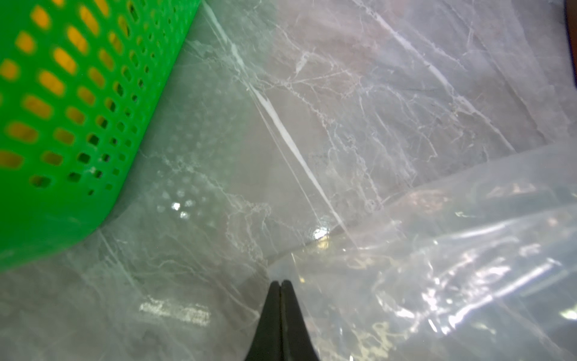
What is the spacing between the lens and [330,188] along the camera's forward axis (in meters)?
0.128

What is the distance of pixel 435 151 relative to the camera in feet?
0.460

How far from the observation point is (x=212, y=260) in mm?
113

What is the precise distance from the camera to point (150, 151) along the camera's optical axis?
12.4cm

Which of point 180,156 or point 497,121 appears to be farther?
point 497,121

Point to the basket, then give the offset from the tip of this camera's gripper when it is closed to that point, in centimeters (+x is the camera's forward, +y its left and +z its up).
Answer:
(62,203), offset (-1.7, 8.6, 4.1)

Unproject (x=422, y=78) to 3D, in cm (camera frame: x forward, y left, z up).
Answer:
(15.4, -10.7, 7.0)

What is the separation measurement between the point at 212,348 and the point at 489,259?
16.9 cm

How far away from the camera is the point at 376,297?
0.115m

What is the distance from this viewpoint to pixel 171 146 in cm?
12.6

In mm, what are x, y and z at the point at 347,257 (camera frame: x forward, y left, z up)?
(119, -38, -45)

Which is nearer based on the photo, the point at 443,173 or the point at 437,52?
the point at 443,173

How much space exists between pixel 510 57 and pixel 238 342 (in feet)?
0.919

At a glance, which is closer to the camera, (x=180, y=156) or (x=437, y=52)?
(x=180, y=156)

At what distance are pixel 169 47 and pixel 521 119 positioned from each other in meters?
0.253

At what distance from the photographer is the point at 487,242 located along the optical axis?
0.420ft

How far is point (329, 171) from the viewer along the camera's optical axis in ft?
0.428

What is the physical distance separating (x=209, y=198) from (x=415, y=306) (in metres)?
0.133
